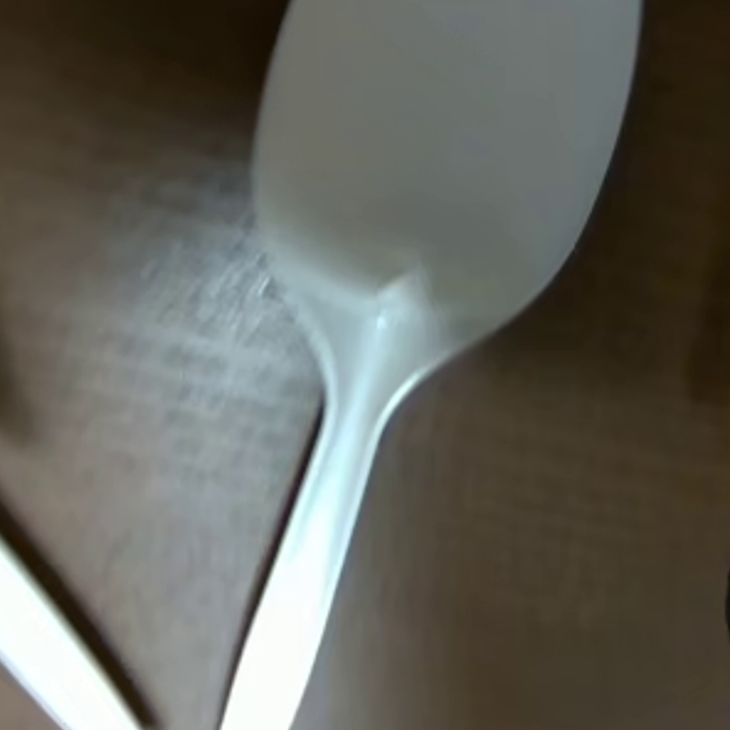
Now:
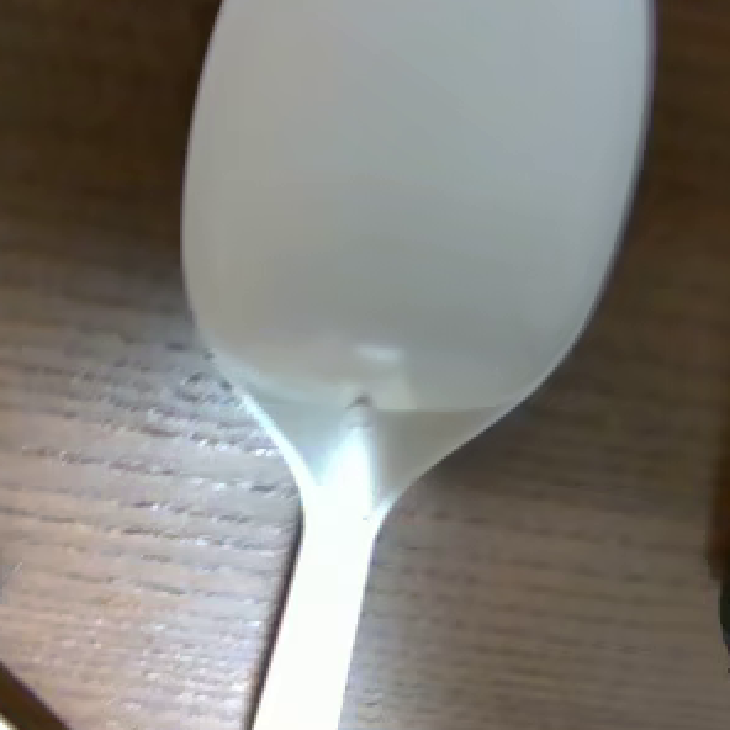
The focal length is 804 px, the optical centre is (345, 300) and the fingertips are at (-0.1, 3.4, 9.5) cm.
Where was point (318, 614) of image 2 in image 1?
[324, 519]
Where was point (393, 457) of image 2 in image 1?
[409, 354]
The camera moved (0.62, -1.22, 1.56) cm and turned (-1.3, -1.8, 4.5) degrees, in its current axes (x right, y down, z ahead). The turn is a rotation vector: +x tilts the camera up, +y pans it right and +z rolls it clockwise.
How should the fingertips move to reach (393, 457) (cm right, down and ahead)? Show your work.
Match in image 1: (409, 354)
Lens distortion: small
With the camera's turn undone = (409, 354) rotated by (1.3, 1.8, -4.5) degrees = (438, 330)
Parallax in y = 330 - 457 = -127 px
Pixels from centre = 330 - 300 = 30 px
Depth = (focal length · move down - pixels from centre · move ahead) / parallax = (804 · (-1.22) - 30 · 1.56) / (-127) = (-980.88 - 46.8) / (-127) = -1027.68 / (-127) = 8.1 cm
Right of the camera = (x - centre x) · depth / focal length = (393 - 345) · 8.1 / 804 = 0.5 cm
Down from the camera = (y - centre y) · depth / focal length = (457 - 300) · 8.1 / 804 = 1.6 cm
Offset = (right, down, depth) - fingertips = (0.5, 1.6, 8.1) - (-0.1, 3.4, 9.5) = (0.6, -1.8, -1.4) cm
Is that point where the fingertips would close? no
